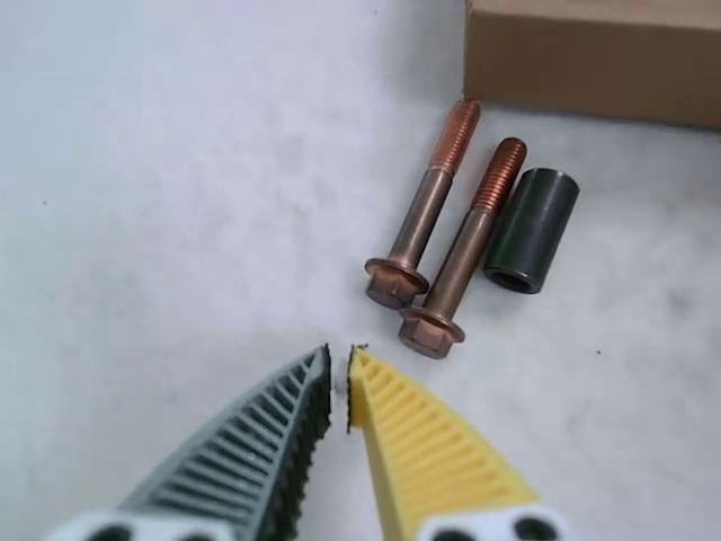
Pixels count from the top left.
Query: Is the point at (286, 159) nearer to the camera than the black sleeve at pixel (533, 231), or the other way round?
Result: The black sleeve at pixel (533, 231) is closest.
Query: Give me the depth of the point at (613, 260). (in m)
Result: 0.155 meters or so.
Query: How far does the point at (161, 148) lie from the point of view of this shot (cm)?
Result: About 19.6 centimeters from the camera.
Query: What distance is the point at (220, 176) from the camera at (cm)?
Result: I'd say 18.8 centimeters.
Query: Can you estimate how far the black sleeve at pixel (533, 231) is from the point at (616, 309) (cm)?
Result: I'd say 3.5 centimeters.
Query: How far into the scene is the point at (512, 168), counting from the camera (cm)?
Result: Estimated at 15.9 centimeters.
